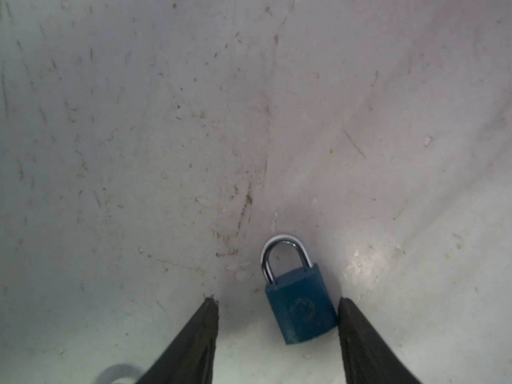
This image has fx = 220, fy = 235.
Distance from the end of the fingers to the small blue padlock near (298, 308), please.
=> around 11 mm
